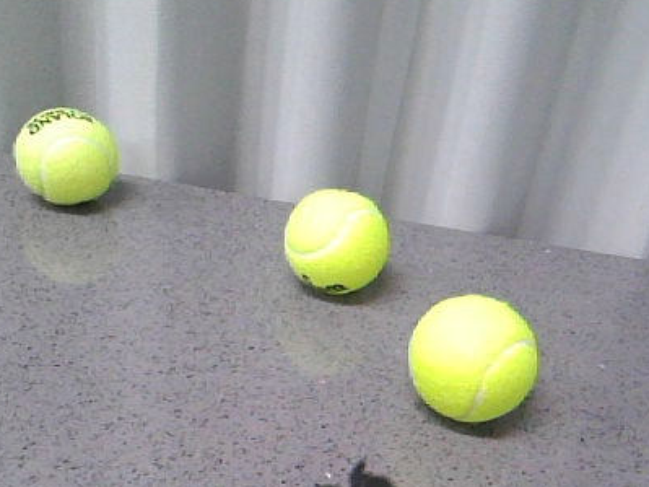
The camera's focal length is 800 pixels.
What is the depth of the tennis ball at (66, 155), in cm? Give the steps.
Real size ≈ 6.4 cm
Opposite edges: (41, 194), (92, 117)
Apparent size = √((92 − 41)² + (194 − 117)²) = 92 px
Distance from the camera = focal length × real size ÷ apparent size = 800 × 6.4 ÷ 92 = 55.7 cm
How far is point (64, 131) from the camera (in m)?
0.544
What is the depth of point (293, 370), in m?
0.448
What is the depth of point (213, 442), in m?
0.389
